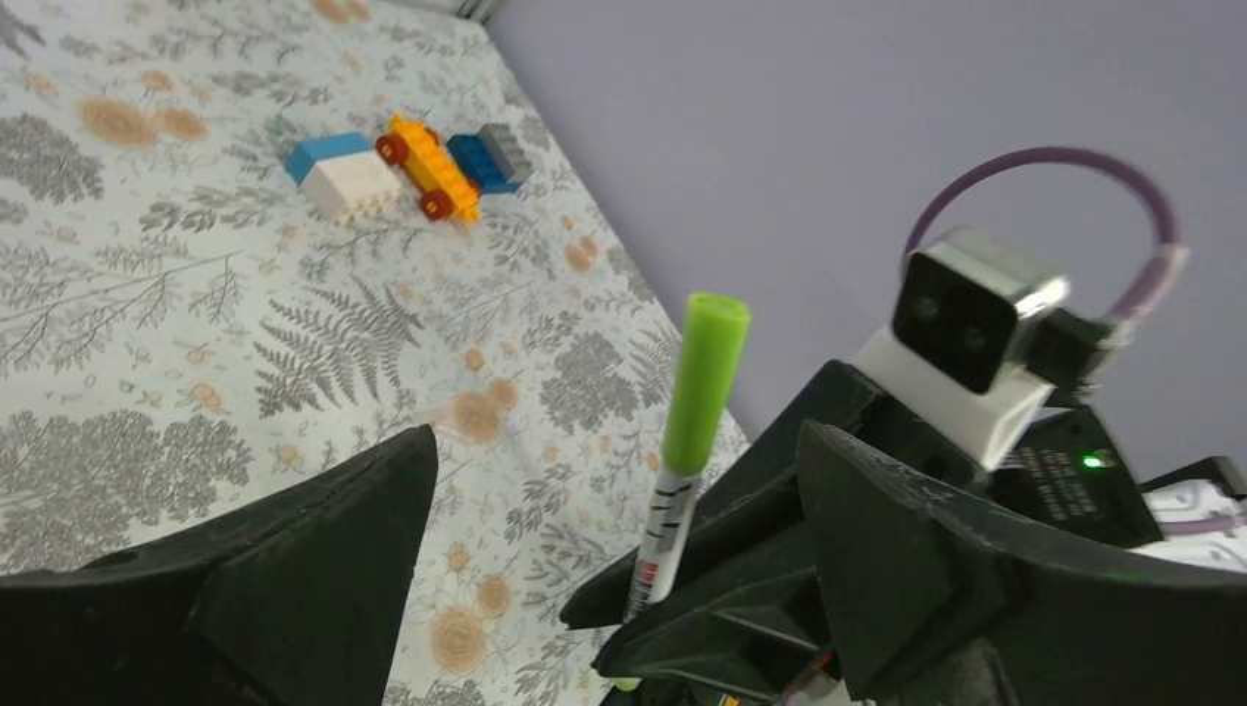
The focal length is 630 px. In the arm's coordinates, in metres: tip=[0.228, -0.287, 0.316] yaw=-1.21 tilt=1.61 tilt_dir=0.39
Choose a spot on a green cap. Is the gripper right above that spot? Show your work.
Green cap: at (716, 319)
Going straight down, the gripper lands at: (204, 697)
Offset right in the picture ≈ -0.016 m, ignoring height (the point only appears right of the landing spot because of the viewpoint)
Offset up in the picture ≈ -0.005 m, ignoring height (the point only appears above the landing spot because of the viewpoint)
Picture right, in the arm's axes = (cos(yaw), sin(yaw)) = (cos(-1.21), sin(-1.21)) = (0.353, -0.936)
Picture up, in the arm's axes = (-sin(yaw), cos(yaw)) = (0.936, 0.353)
Move = offset right × picture right + offset up × picture up = -0.016 × (0.353, -0.936) + (-0.005) × (0.936, 0.353) = (-0.010, 0.013) m
Target = tip + move = (0.228, -0.287) + (-0.010, 0.013) = (0.218, -0.274) m
Distance to move = √((-0.010)² + 0.013²) = 0.016 m
Lined up (within 0.02 m)? 0.016 < 0.02, so yes
